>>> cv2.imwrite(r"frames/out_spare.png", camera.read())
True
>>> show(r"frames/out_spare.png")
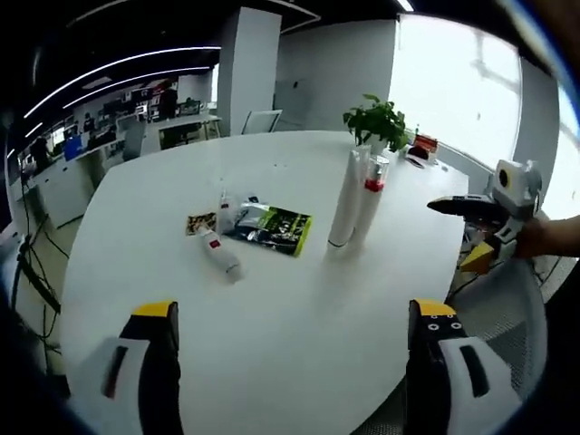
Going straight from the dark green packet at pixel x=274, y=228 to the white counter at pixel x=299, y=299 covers 15.4 cm.
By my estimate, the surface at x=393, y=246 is 35.2 cm from the camera.
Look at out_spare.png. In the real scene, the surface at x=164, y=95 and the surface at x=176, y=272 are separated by 447.6 cm, point to point.
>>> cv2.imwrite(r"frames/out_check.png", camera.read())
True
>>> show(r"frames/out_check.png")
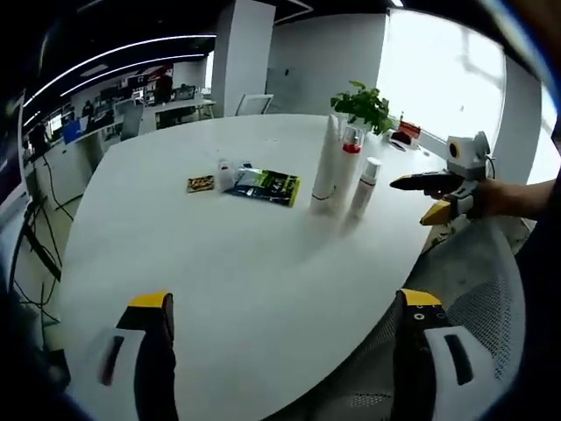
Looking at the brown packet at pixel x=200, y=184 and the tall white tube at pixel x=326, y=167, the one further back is the brown packet.
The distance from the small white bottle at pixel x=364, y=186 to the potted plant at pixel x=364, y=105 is 80.7 cm.
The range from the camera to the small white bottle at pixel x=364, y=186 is 30.9 cm.
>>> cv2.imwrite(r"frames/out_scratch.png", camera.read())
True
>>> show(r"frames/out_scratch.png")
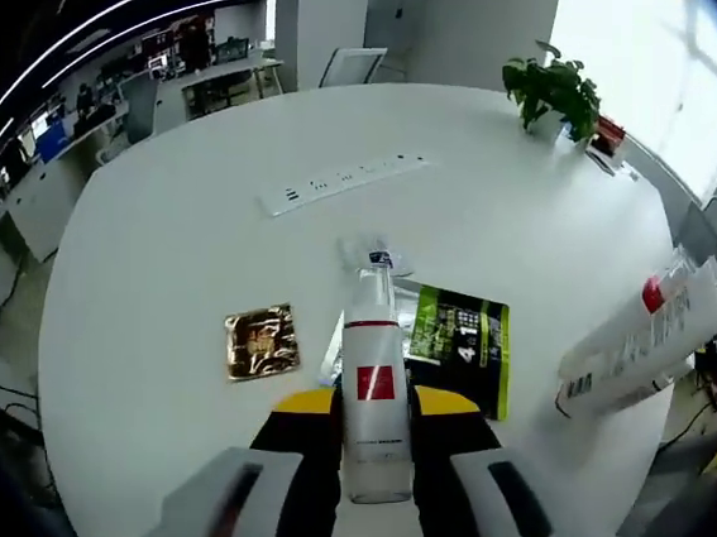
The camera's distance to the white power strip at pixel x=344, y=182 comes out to 37.0 cm.
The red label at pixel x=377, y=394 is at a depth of 9.8 cm.
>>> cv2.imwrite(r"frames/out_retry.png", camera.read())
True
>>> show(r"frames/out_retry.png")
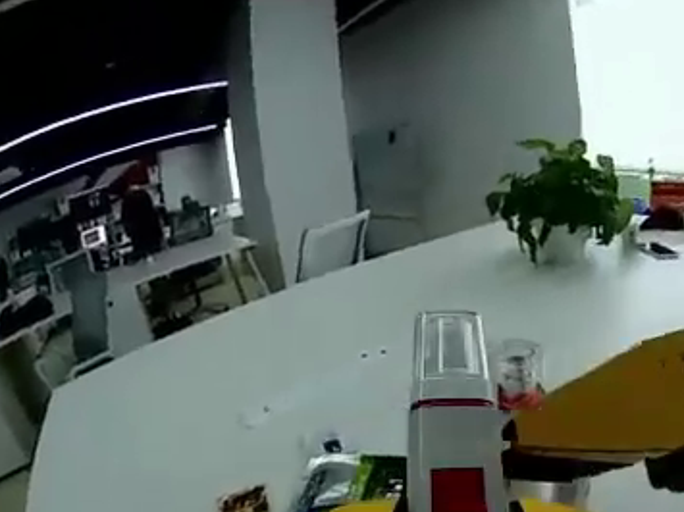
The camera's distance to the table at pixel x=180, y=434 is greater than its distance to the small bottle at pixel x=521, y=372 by 29.8 cm.
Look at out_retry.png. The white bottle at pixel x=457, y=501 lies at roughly 8.7 cm from the camera.
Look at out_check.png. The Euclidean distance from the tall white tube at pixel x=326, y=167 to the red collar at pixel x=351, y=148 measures 6.7 cm.
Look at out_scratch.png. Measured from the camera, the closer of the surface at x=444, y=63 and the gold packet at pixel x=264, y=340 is the gold packet at pixel x=264, y=340.
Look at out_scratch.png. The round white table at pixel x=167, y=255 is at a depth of 27.3 cm.
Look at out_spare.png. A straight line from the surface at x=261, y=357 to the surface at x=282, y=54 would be 435.8 cm long.
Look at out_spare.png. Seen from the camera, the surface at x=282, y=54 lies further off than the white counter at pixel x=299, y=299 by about 259.2 cm.
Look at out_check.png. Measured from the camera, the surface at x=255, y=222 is 31.8 cm away.
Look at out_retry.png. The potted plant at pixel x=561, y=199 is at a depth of 88.3 cm.
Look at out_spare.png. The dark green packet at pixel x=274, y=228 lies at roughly 36.3 cm from the camera.
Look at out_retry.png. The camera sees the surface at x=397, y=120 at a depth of 349.3 cm.
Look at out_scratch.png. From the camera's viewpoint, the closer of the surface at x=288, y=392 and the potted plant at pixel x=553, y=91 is the surface at x=288, y=392.
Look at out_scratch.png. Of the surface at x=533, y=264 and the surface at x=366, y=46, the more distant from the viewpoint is the surface at x=366, y=46.
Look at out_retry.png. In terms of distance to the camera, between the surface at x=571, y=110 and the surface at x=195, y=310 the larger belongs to the surface at x=195, y=310.
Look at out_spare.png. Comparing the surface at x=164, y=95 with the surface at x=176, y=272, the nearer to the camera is the surface at x=176, y=272.
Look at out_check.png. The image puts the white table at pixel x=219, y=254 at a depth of 25.4 cm.
